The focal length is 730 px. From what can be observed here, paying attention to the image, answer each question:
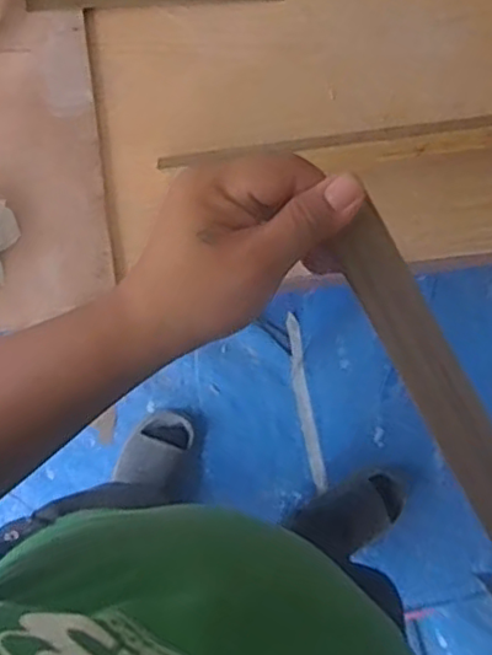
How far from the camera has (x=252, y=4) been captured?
83.4 centimetres

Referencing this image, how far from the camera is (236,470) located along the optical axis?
1.41 metres

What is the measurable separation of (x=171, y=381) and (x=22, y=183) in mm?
674

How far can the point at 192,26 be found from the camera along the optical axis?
832 millimetres

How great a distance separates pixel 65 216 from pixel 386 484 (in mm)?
789

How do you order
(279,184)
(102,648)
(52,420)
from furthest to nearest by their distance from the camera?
(52,420) → (279,184) → (102,648)

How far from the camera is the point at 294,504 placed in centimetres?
140.3

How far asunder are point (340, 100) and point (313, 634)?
625 mm

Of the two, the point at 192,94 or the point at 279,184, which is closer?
the point at 279,184

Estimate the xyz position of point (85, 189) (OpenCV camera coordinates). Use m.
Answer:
(-0.182, -0.156, 0.803)

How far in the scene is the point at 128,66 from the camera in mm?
818

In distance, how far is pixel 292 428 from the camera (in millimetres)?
1411

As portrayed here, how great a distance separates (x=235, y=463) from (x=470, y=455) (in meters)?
1.05

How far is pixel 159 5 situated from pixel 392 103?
0.30 m

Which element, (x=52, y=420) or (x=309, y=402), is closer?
(x=52, y=420)

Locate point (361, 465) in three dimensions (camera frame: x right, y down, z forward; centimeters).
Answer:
(21.0, 25.0, 142.0)

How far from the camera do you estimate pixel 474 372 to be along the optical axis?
1.45m

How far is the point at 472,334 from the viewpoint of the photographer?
145.8 centimetres

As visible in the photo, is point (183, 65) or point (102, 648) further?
point (183, 65)

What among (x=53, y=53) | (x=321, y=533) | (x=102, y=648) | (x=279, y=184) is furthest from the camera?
(x=321, y=533)

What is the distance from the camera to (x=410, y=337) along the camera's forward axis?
0.37 metres

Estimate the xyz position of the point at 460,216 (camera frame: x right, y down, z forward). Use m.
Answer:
(0.241, -0.127, 0.835)

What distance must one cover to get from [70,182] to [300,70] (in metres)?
0.30
